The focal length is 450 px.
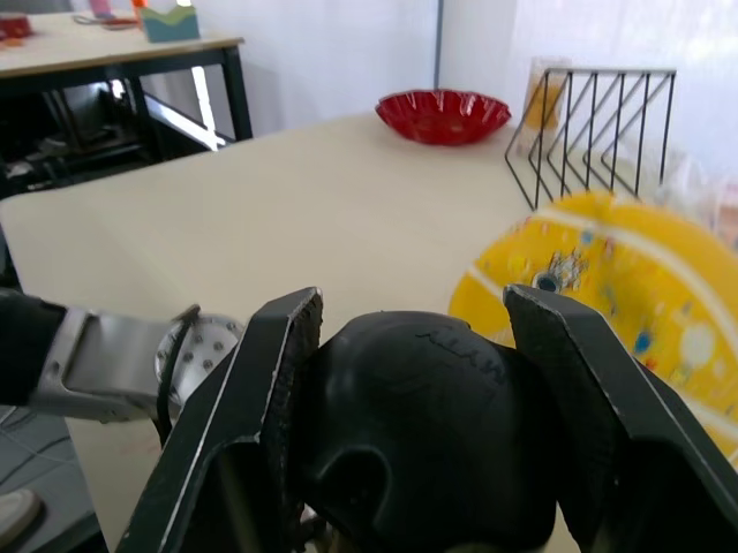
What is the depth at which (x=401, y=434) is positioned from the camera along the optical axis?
6.4 centimetres

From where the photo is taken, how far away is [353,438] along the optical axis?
0.064m

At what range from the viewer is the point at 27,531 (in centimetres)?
99.6

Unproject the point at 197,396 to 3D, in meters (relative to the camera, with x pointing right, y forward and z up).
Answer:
(-0.024, 0.063, -0.017)

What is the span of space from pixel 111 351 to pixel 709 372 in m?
0.311

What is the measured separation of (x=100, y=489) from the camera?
1.019 feet

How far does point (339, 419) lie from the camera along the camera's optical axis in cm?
6.6

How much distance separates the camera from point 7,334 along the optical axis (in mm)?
238

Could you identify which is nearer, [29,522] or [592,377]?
[592,377]

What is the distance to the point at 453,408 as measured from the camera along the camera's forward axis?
6.6 cm

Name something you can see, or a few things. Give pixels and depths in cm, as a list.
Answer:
- black handle (428, 426): 6.4 cm

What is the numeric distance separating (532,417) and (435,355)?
1.8cm

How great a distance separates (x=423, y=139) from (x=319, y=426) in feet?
2.603

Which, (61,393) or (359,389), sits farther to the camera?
(61,393)

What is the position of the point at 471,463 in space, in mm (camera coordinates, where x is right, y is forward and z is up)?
(14, 62, -26)

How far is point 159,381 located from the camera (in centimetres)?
25.9
